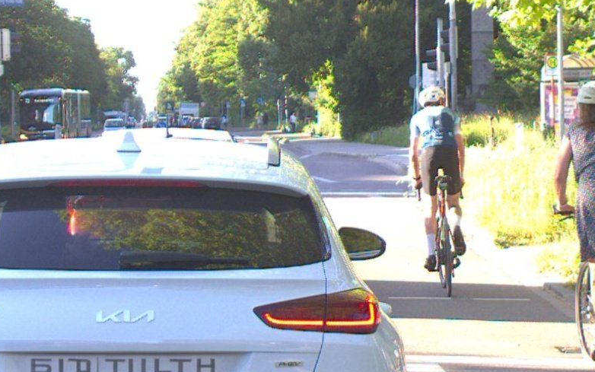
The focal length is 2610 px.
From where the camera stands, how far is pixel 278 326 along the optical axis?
7.62 metres

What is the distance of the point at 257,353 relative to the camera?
7557 mm

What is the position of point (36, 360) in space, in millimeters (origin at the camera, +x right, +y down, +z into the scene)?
(-753, 499, 7512)

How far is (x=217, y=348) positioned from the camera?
298 inches

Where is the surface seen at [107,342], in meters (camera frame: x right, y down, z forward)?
(-0.55, 0.45, 7.54)

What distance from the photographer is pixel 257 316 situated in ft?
24.9

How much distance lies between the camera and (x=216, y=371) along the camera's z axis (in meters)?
7.51

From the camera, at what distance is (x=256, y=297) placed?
25.1 feet

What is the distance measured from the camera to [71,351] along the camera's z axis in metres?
7.51

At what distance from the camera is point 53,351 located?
7539mm

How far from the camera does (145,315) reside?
24.7ft

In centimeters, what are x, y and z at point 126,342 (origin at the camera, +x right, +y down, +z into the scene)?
(-50, 45, 755)
